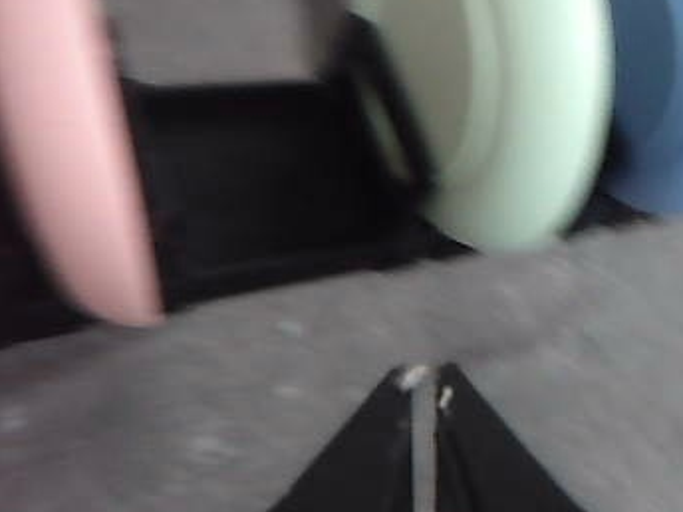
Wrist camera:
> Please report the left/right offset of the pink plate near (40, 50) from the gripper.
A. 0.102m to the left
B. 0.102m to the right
A
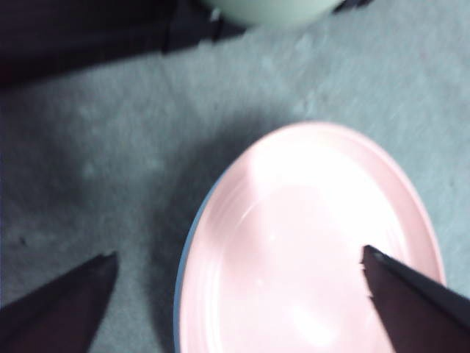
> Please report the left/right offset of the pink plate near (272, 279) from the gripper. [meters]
0.018m to the right
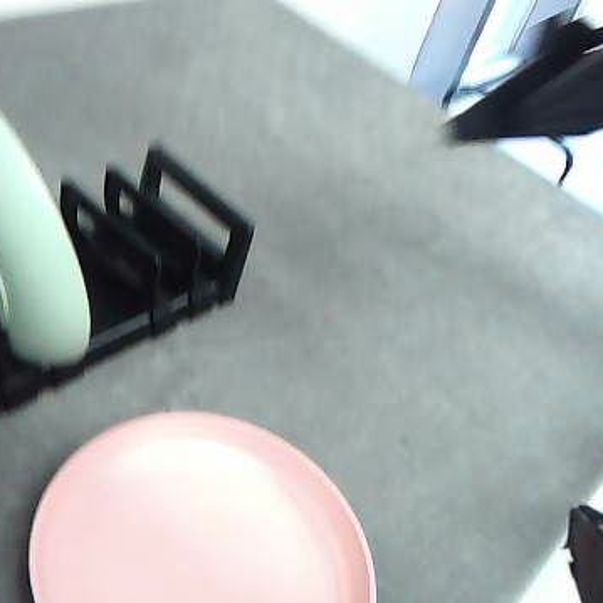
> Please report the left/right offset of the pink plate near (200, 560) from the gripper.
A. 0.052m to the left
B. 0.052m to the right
A
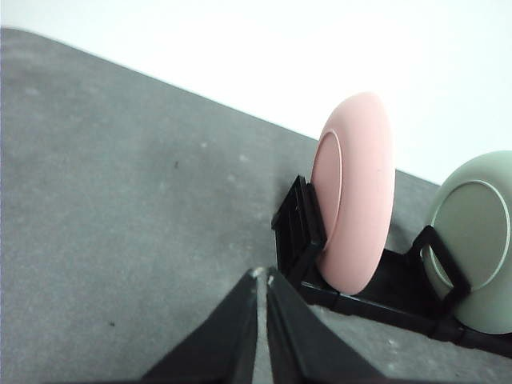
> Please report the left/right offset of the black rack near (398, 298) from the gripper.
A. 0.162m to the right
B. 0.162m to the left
A
